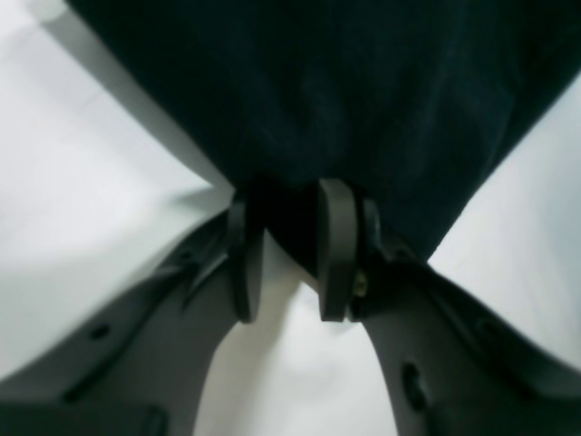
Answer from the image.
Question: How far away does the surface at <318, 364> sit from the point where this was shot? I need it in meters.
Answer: Approx. 0.129 meters.

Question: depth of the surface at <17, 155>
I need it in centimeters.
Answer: Approx. 11.1 centimeters.

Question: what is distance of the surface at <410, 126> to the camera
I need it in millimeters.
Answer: Approx. 128 millimeters.

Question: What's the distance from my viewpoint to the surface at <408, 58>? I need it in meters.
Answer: Approx. 0.128 meters.

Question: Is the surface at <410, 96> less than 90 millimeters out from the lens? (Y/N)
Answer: N.

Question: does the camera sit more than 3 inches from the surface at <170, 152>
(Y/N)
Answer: Y.

